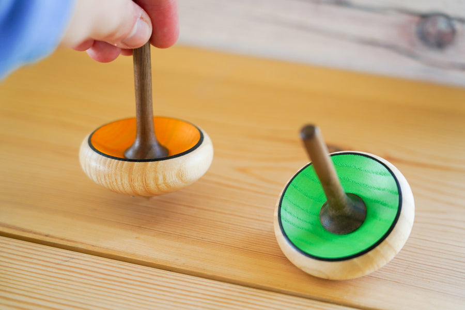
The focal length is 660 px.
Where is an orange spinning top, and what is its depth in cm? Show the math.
Location: (146, 146)
Edges: (80, 149), (211, 145)
Size in pixels = √((211 − 80)² + (149 − 145)²) = 131 px
Actual size ≈ 6.0 cm
Distance = focal length × actual size / size in pixels = 660 × 6.0 / 131 = 30.2 cm
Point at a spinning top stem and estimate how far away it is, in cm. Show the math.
Location: (144, 110)
Edges: (141, 47), (146, 158)
Size in pixels = √((146 − 141)² + (158 − 47)²) = 111 px
Actual size ≈ 5.2 cm
Distance = focal length × actual size / size in pixels = 660 × 5.2 / 111 = 30.9 cm
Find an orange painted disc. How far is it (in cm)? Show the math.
Location: (163, 132)
Edges: (89, 140), (201, 135)
Size in pixels = √((201 − 89)² + (140 − 135)²) = 112 px
Actual size ≈ 5.6 cm
Distance = focal length × actual size / size in pixels = 660 × 5.6 / 112 = 33.0 cm
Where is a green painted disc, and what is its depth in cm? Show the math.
Location: (314, 198)
Edges: (282, 231), (398, 184)
Size in pixels = √((398 − 282)² + (231 − 184)²) = 125 px
Actual size ≈ 5.2 cm
Distance = focal length × actual size / size in pixels = 660 × 5.2 / 125 = 27.5 cm
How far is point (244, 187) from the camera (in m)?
0.333
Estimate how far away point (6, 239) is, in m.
0.286
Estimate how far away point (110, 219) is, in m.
0.303
